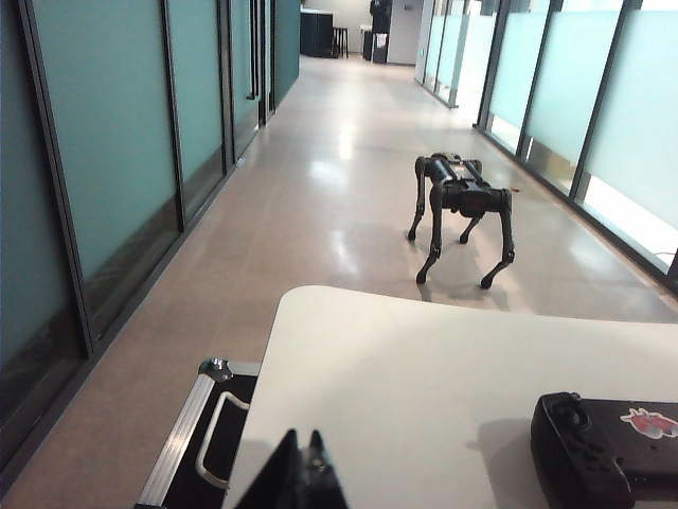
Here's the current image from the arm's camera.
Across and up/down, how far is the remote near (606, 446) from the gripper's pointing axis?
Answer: 20.3 cm to the right, then 22.5 cm down
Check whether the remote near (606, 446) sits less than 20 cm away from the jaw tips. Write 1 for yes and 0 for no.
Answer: 0
